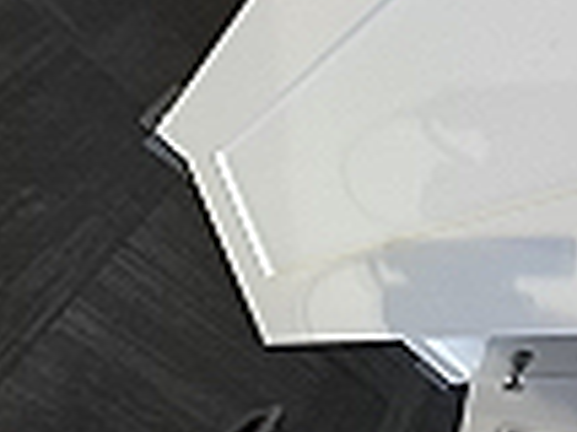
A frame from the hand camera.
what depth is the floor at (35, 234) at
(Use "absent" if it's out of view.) The depth is 73.8 cm.
